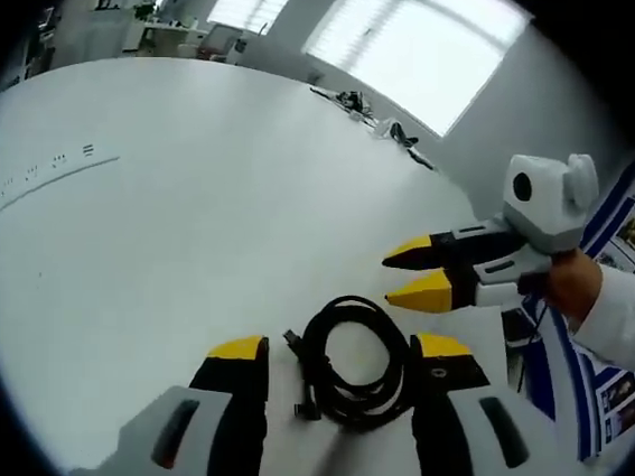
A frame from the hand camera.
How far do you reckon the white table located at [176, 192] is from the spot at [229, 259]?
roughly 9.0 cm

What is the depth value of the white table located at [176, 192]?
roughly 19.6 cm

How much farther from the viewer is the spot at [244, 324] than the spot at [285, 410]?
roughly 3.2 cm

What's nearer the camera in this picture, the spot at [229, 259] or the spot at [332, 370]?
the spot at [332, 370]

